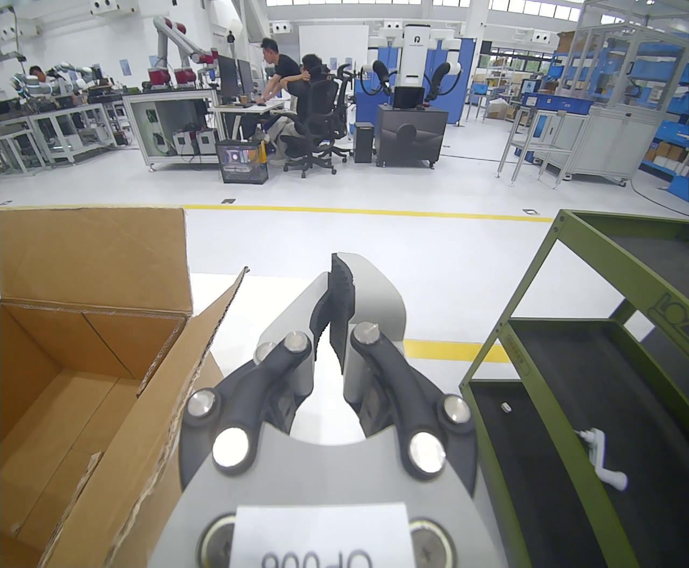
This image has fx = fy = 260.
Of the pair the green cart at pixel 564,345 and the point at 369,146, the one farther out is the point at 369,146.
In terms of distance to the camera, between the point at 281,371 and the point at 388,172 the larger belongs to the point at 388,172.
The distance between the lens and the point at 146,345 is 0.33 meters.
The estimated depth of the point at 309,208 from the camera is 2.35 meters.
